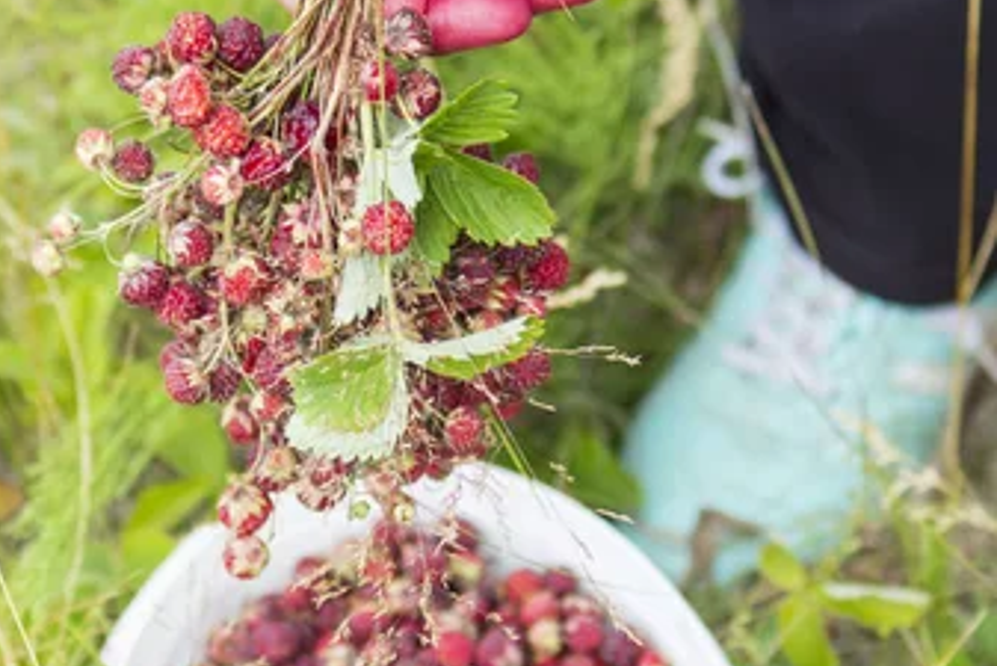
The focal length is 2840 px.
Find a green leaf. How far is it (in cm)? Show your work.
Pixel: (477, 347)
Edge pixels: (409, 362), (542, 333)
Apparent size = √((542 − 409)² + (362 − 333)²) = 136 px
Actual size ≈ 3.4 cm
Depth = focal length × actual size / apparent size = 2840 × 3.4 / 136 = 71.0 cm
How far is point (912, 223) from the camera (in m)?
1.033
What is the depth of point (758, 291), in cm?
113.7
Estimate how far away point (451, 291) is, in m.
0.752
